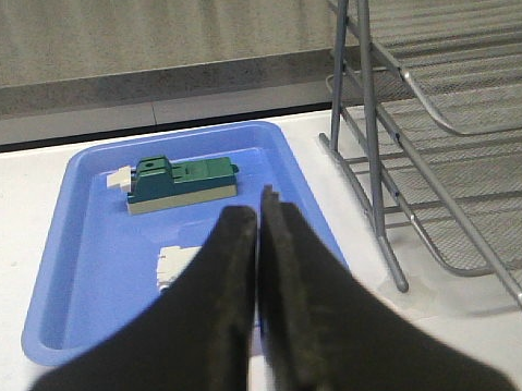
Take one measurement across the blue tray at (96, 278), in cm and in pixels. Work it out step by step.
Real span ≈ 26.4 cm
Opposite edges: (39, 268), (301, 173)
Apparent span = √((301 − 39)² + (268 − 173)²) = 279 px
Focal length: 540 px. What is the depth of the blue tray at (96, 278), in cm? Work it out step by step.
Distance from the camera = focal length × real span ÷ apparent span = 540 × 26.4 ÷ 279 = 51.1 cm
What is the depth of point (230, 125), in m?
0.678
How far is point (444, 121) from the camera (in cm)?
37.3
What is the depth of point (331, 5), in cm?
58.2
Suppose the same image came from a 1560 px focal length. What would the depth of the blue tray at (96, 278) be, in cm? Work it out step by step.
Distance from the camera = focal length × real span ÷ apparent span = 1560 × 26.4 ÷ 279 = 147.6 cm
